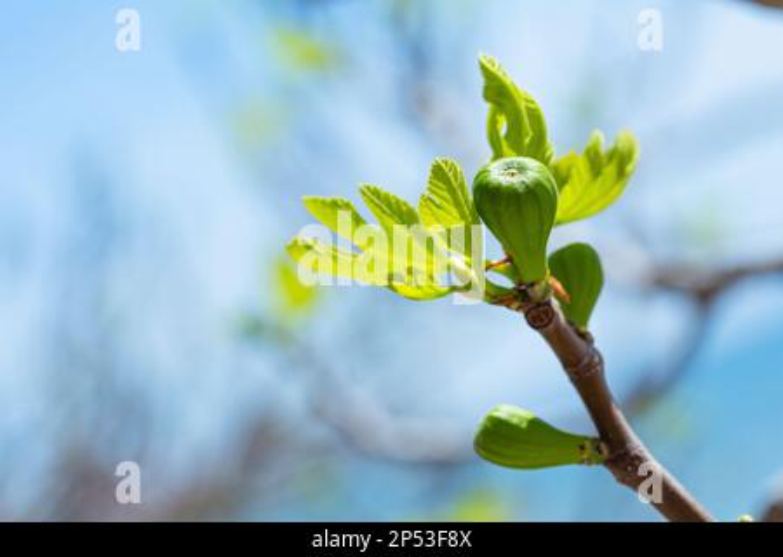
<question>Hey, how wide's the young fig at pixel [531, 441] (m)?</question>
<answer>0.013 m</answer>
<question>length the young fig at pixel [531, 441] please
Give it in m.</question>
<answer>0.030 m</answer>
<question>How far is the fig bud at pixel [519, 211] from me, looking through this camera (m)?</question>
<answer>0.375 m</answer>
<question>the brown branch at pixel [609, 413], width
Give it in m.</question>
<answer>0.007 m</answer>
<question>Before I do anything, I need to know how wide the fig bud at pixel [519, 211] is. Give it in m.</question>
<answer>0.016 m</answer>
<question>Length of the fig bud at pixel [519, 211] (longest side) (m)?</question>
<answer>0.027 m</answer>
